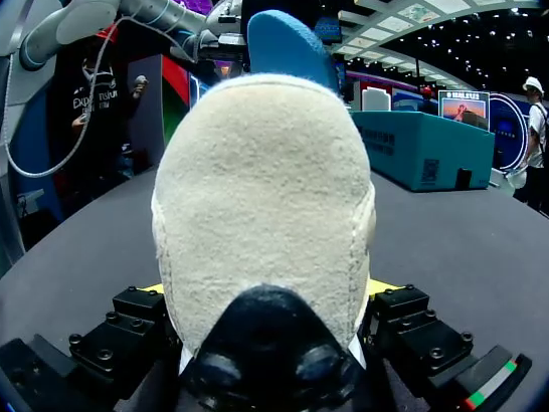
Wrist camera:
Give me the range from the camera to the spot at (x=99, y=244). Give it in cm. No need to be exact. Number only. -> 18
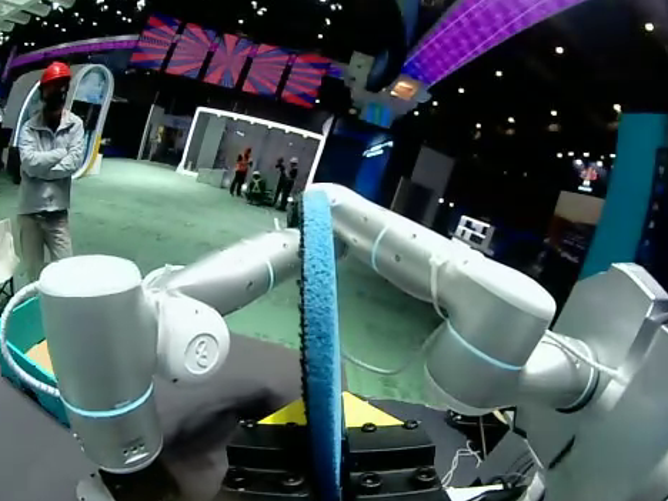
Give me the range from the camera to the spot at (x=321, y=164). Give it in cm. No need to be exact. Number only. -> 679
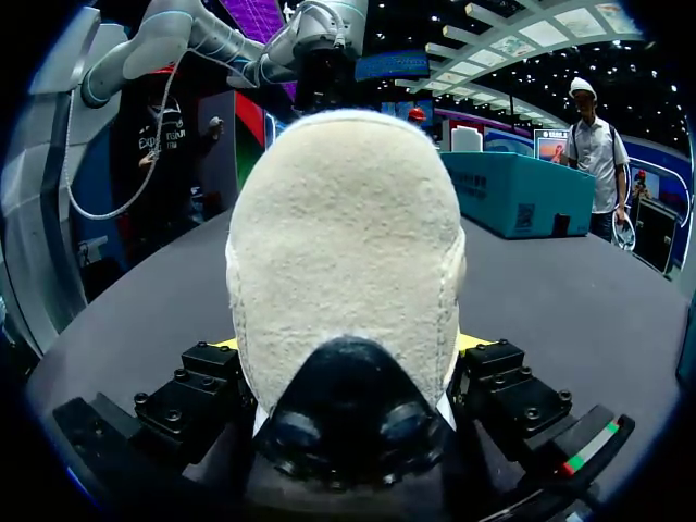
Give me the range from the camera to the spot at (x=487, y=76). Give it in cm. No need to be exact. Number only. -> 421
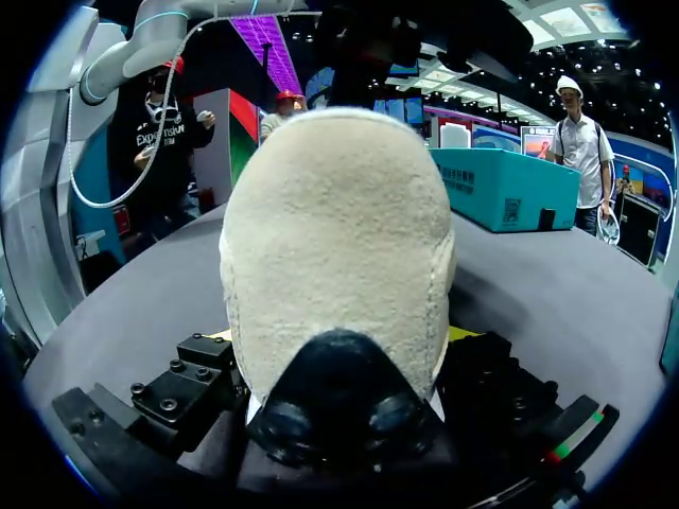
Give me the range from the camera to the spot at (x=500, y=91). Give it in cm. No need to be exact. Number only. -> 444
